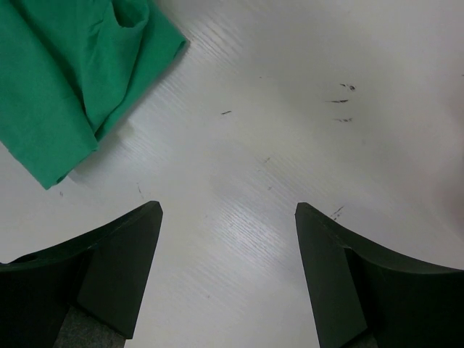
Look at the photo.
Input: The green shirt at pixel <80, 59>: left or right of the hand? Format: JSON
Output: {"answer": "left"}
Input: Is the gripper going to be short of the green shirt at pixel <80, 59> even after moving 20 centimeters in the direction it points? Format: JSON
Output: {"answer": false}
